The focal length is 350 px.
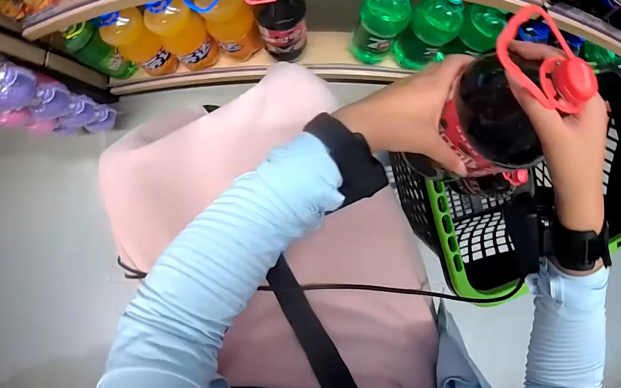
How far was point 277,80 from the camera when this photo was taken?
50.8cm

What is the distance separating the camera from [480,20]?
2.034ft

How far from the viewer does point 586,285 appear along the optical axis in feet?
0.714

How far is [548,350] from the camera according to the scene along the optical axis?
25.7 cm

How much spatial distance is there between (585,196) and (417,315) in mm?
254

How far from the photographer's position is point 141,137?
528 mm

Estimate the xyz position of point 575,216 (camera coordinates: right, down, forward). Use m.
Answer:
(0.196, 0.007, 0.208)

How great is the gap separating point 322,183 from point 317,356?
179 mm

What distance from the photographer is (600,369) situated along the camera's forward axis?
0.232 m

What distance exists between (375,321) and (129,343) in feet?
0.886

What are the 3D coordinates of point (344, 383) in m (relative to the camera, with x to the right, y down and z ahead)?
(0.033, 0.178, 0.300)

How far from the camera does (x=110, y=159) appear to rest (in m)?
0.498

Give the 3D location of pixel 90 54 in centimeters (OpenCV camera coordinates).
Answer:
(-52.7, -36.9, 69.9)

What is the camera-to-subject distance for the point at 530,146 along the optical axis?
256 mm

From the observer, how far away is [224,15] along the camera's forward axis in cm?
66.0
